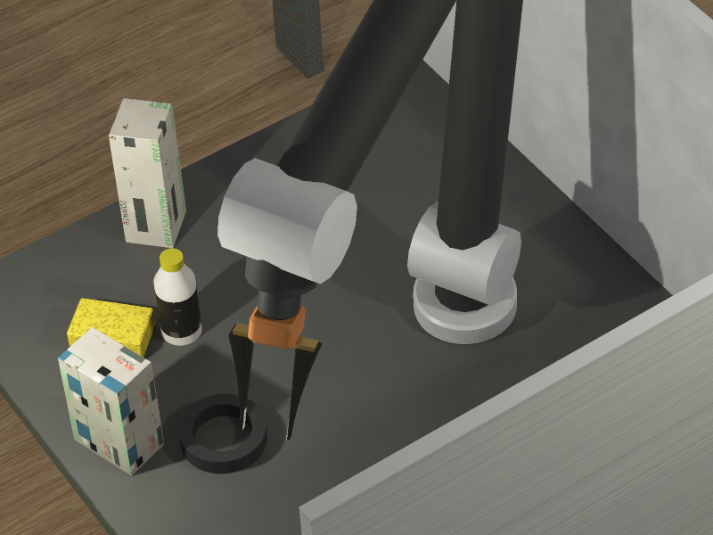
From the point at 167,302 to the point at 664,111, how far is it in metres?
0.679

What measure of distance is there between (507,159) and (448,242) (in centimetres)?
34.5

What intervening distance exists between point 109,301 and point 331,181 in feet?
2.292

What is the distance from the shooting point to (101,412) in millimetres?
3002

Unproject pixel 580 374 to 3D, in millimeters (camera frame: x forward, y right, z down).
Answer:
(2393, 220, 105)

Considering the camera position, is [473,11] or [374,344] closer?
[473,11]

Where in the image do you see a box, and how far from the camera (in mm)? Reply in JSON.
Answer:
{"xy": [148, 172], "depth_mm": 3220}

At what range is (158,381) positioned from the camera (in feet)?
10.380

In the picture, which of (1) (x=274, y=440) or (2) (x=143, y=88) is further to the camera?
(2) (x=143, y=88)

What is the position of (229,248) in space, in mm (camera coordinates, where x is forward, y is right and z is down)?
(2611, -136, -20)

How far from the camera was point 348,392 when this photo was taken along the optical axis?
313.7 centimetres

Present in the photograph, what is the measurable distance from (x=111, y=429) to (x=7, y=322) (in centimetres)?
30.9

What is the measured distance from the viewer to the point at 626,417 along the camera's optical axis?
2497mm

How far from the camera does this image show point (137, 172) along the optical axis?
3.224 meters

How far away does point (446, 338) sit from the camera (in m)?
3.179

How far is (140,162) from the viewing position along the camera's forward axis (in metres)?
3.209

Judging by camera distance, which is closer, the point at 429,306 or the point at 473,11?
the point at 473,11

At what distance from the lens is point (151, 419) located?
3.036 m
